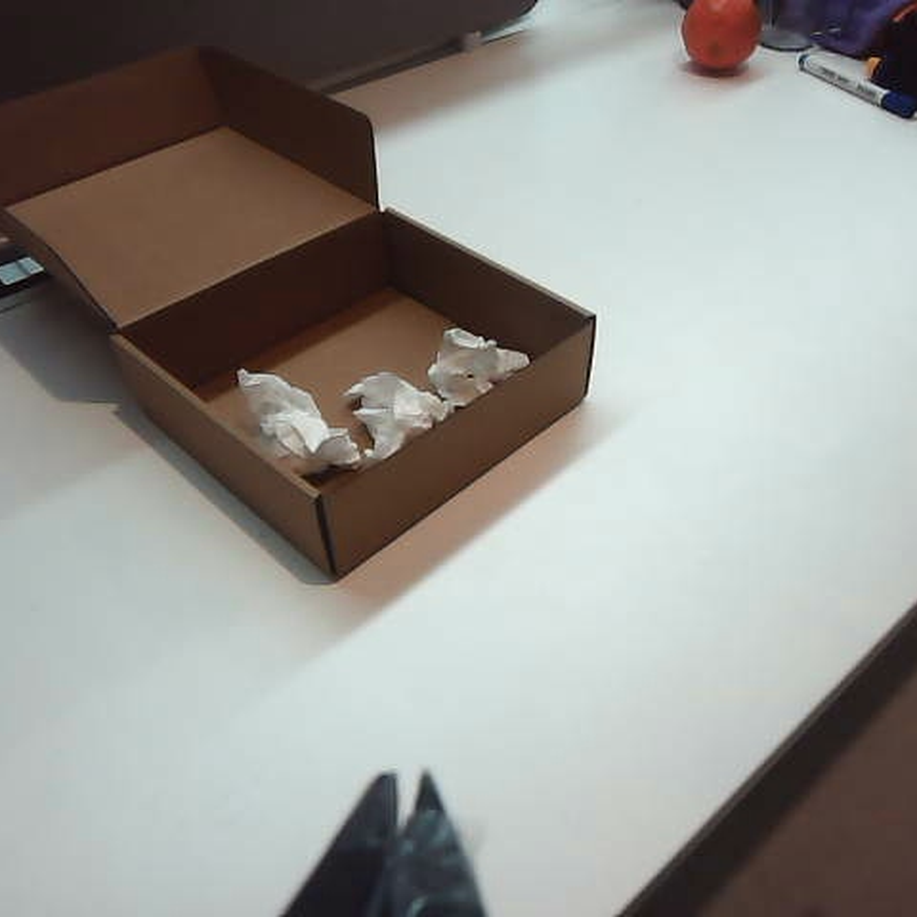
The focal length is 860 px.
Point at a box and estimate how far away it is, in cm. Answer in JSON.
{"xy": [191, 190], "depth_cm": 60.3}
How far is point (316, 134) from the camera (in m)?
0.60
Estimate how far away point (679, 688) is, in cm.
39.9
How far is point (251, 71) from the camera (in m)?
0.62
